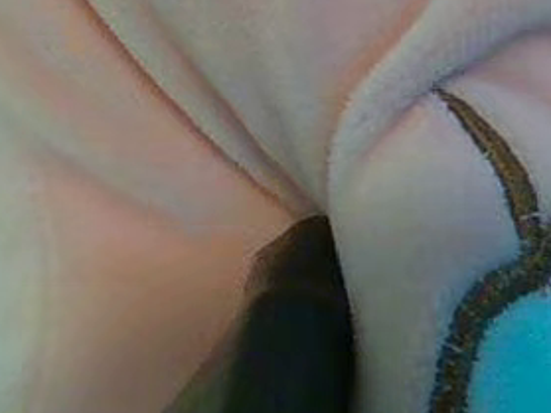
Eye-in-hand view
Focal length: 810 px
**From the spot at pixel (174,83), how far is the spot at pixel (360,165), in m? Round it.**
They're about 0.03 meters apart.

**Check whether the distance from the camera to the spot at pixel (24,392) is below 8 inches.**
yep

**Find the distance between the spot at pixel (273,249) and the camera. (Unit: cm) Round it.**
The camera is 8 centimeters from the spot at pixel (273,249).

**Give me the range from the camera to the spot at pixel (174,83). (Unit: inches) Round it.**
Around 4 inches.

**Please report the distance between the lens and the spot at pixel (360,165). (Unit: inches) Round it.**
I'd say 3 inches.

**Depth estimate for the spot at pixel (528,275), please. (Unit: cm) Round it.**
About 6 centimeters.

